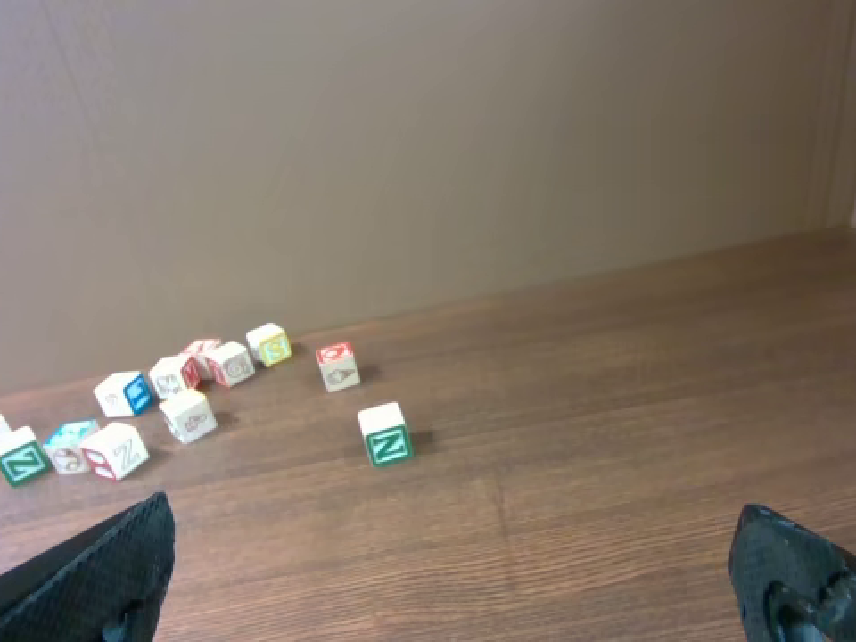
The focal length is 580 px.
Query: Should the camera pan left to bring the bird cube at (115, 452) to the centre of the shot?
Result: Yes
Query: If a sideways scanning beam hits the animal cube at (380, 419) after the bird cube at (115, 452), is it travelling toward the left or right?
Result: Right
